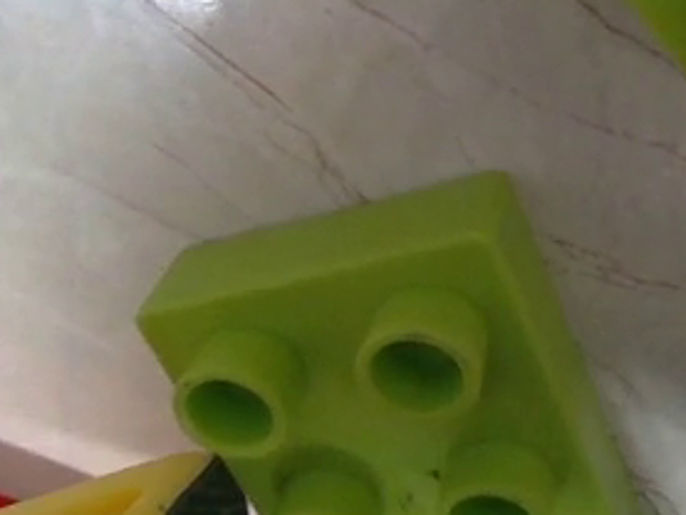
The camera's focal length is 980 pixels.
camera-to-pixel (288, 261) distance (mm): 77
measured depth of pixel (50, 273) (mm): 95
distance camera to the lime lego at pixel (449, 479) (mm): 77
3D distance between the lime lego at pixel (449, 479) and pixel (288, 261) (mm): 21
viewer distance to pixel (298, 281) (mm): 74
